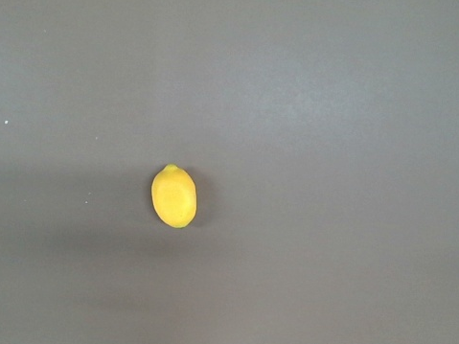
Judging from the image, the lemon is about 8.9 centimetres long.
